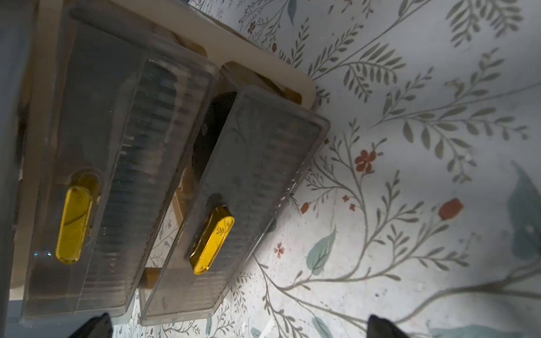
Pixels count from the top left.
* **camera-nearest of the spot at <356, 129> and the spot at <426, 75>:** spot at <426, 75>
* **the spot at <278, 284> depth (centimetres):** 19
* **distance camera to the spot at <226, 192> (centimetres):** 16
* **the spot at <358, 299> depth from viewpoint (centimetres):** 15
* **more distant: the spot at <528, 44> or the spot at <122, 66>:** spot at <528, 44>
